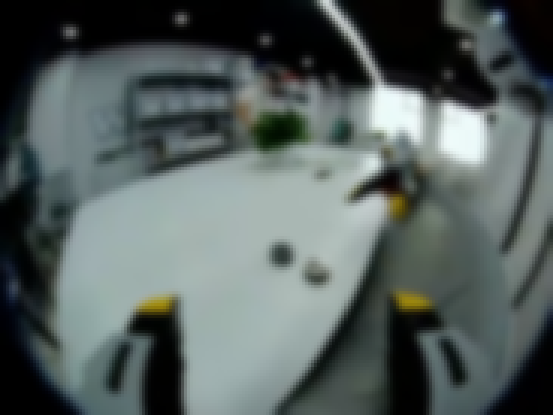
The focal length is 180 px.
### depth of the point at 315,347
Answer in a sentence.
I'd say 18.6 centimetres.

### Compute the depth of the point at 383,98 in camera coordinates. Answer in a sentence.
It's 393.8 centimetres away.

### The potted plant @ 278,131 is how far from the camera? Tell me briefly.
Depth: 89.5 centimetres.

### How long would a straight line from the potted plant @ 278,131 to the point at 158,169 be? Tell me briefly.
approx 221.7 centimetres

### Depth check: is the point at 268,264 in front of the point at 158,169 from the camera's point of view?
Yes.

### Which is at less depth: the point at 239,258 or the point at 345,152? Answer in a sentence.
The point at 239,258 is in front.

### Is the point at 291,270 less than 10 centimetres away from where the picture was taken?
No.

